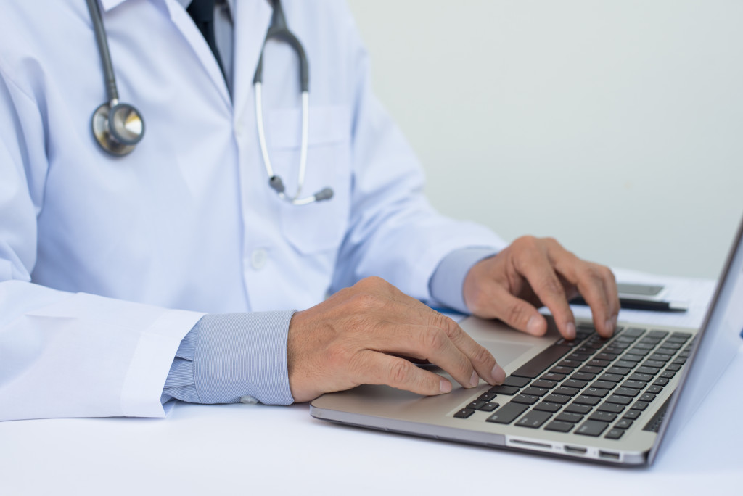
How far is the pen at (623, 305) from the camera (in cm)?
101.7
